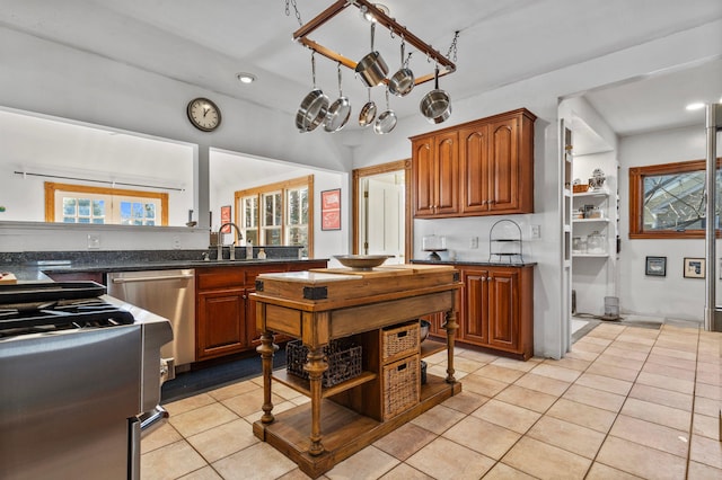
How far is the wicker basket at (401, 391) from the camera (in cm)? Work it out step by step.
Endpoints: (417, 355), (384, 419)
Actual size ≈ 42.3 cm
Size in the image = sqrt((417 - 384)^2 + (419 - 355)^2) = 72 px
Focal length ≈ 380 px
Distance = focal length * actual size / size in the image = 380 * 42.3 / 72 = 223.2 cm
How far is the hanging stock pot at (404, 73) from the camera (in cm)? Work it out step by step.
Endpoints: (405, 43), (389, 91)
Actual size ≈ 31.2 cm
Size in the image = sqrt((405 - 389)^2 + (91 - 43)^2) = 51 px
Distance = focal length * actual size / size in the image = 380 * 31.2 / 51 = 232.5 cm
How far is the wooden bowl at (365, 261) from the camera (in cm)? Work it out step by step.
Endpoints: (333, 257), (390, 257)
Actual size ≈ 33.7 cm
Size in the image = 390 - 333 = 57 px
Distance = focal length * actual size / size in the image = 380 * 33.7 / 57 = 224.7 cm
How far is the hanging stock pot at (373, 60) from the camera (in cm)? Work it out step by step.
Endpoints: (370, 24), (386, 78)
Actual size ≈ 32.2 cm
Size in the image = sqrt((386 - 370)^2 + (78 - 24)^2) = 56 px
Distance = focal length * actual size / size in the image = 380 * 32.2 / 56 = 218.5 cm
